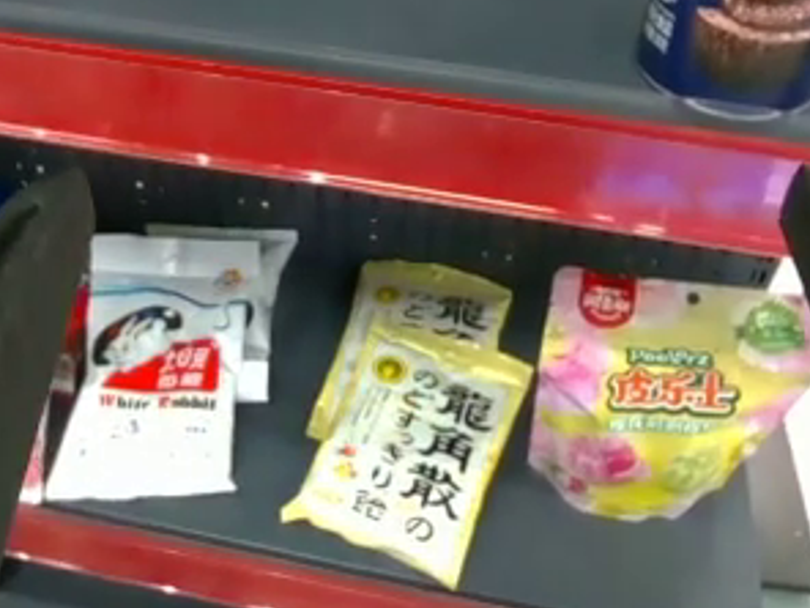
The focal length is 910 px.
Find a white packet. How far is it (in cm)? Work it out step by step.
Pixel: (143, 447)
Opposite edges: (139, 498), (168, 239)
Span in the image = sqrt((168 - 139)**2 + (498 - 239)**2) = 261 px
True span ~ 21.1 cm
Distance from the camera = focal length * true span / span in the image = 910 * 21.1 / 261 = 73.6 cm
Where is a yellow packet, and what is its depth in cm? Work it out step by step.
Pixel: (395, 491)
Opposite edges: (343, 417), (491, 476)
Span in the image = sqrt((491 - 343)**2 + (476 - 417)**2) = 159 px
True span ~ 11.9 cm
Distance from the camera = focal length * true span / span in the image = 910 * 11.9 / 159 = 68.1 cm
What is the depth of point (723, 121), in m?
0.312
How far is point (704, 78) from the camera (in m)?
0.306
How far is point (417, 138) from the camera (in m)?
0.330
